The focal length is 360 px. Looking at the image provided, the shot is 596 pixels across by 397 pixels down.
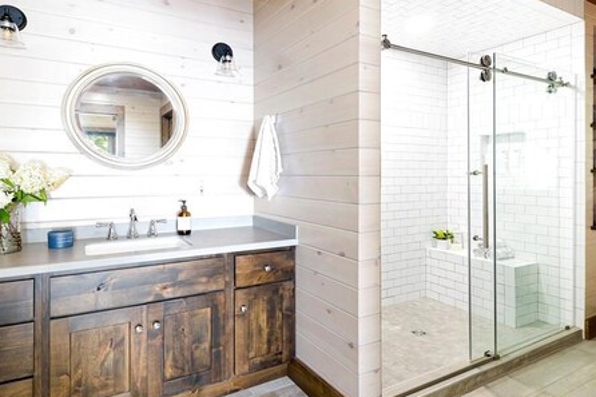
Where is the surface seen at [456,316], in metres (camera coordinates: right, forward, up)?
(1.35, 3.30, -0.99)

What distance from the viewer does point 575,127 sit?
284 cm

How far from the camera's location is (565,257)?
2881 mm

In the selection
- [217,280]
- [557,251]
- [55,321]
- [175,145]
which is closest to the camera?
[55,321]

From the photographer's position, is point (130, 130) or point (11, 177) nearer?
point (11, 177)

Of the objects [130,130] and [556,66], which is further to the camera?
[556,66]

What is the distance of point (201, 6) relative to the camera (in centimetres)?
243

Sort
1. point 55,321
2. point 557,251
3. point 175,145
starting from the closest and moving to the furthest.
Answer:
point 55,321 < point 175,145 < point 557,251

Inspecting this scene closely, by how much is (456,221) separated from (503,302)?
4.39ft

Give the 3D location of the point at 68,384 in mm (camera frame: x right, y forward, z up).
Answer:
(-1058, 1695, -846)

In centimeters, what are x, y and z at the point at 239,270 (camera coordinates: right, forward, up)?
(-34, 208, -40)

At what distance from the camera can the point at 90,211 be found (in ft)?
7.14

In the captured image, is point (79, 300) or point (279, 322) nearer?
point (79, 300)

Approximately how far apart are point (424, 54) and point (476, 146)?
76 centimetres

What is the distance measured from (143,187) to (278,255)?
39.0 inches

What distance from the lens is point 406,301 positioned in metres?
3.61

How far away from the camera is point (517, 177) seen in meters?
2.59

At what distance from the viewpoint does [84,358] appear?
1720 mm

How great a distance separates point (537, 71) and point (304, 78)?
5.96ft

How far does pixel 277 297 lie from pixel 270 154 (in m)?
0.88

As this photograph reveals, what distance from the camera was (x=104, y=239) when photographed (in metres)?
2.14

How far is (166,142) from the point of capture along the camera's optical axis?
237cm

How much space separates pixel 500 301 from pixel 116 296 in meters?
2.34
